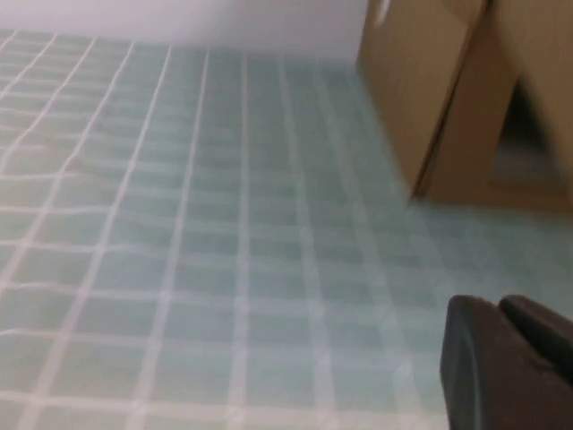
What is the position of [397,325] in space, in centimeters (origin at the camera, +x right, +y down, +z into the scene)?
(7.3, 6.5, 34.3)

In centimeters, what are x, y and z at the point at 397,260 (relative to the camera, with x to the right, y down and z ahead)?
(8.5, 2.8, 39.7)

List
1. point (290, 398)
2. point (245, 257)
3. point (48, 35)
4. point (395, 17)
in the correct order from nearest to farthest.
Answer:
point (290, 398), point (245, 257), point (395, 17), point (48, 35)

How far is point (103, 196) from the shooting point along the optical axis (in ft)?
1.340

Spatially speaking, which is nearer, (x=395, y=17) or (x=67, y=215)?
(x=67, y=215)

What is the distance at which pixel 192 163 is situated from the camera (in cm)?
46.8

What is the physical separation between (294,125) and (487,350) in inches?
19.00

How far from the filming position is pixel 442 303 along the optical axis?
0.365 meters

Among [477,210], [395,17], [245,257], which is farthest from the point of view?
[395,17]

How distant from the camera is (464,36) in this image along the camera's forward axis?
1.288 ft

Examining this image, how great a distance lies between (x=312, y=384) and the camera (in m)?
0.294

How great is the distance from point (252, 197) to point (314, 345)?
0.515 ft

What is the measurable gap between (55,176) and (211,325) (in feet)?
0.645

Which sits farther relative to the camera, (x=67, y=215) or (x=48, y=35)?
(x=48, y=35)

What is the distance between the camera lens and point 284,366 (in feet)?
0.988

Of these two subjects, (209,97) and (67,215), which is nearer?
(67,215)

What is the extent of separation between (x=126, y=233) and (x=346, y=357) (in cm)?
17.2

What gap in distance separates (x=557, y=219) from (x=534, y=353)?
436 millimetres

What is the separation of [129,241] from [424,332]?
20.3 centimetres

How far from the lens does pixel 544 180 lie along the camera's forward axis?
463 mm

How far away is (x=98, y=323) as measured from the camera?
306 mm

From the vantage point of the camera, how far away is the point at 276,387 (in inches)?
11.36

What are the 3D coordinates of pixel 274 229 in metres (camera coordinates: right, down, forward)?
(-0.005, 0.006, 0.405)
